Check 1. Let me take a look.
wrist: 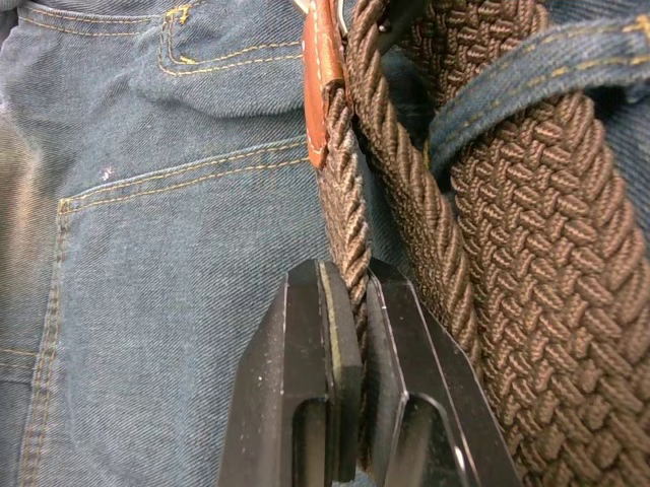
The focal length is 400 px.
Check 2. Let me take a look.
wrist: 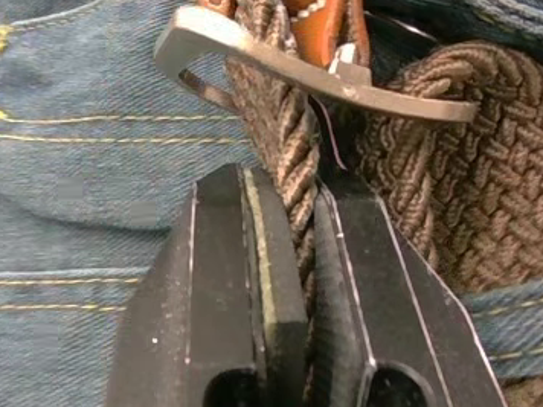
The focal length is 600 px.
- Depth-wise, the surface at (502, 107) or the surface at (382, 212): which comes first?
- the surface at (382, 212)
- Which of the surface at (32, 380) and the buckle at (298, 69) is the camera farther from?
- the surface at (32, 380)
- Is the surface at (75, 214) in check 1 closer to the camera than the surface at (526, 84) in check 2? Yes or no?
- no
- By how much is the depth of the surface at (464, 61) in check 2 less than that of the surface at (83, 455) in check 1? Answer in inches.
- 3.0 in
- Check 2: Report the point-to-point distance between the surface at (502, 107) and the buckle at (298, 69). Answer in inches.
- ~1.4 in
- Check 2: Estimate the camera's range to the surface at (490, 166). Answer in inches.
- ~3.7 in
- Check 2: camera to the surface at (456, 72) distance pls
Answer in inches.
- ~3.5 in
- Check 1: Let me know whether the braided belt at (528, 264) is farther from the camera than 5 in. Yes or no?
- no
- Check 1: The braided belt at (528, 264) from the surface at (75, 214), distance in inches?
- ~7.8 in
